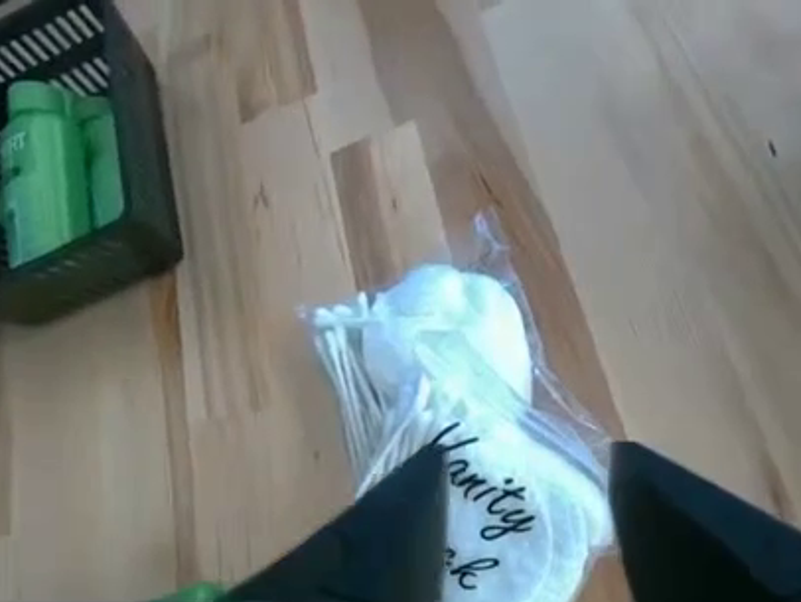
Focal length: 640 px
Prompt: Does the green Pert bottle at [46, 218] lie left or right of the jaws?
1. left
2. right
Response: 1

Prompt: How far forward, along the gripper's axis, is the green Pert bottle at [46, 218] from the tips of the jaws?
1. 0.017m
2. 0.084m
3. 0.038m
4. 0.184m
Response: 4

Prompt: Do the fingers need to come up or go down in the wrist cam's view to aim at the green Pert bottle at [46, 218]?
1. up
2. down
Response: 1

